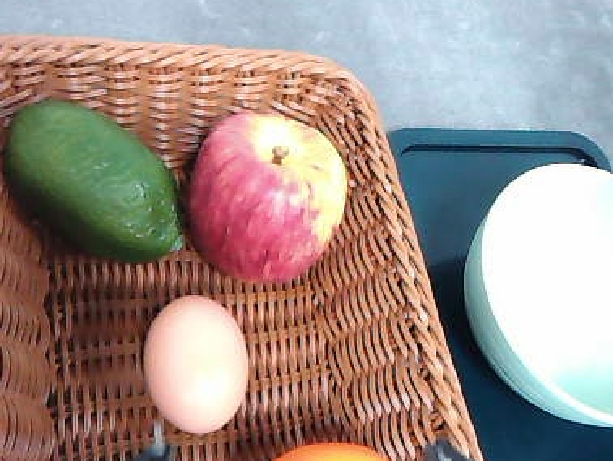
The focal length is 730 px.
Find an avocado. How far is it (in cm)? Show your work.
Pixel: (81, 174)
Endpoints: (13, 120), (177, 248)
Size in pixels = √((177 − 13)² + (248 − 120)²) = 208 px
True size ≈ 8.5 cm
Depth = focal length × true size ÷ size in pixels = 730 × 8.5 ÷ 208 = 29.8 cm
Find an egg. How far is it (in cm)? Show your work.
Pixel: (197, 362)
Endpoints: (195, 296), (195, 432)
Size in pixels = 432 − 296 = 136 px
True size ≈ 5.7 cm
Depth = focal length × true size ÷ size in pixels = 730 × 5.7 ÷ 136 = 30.6 cm
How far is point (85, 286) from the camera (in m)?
0.34
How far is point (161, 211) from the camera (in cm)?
31.9
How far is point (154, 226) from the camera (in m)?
0.32
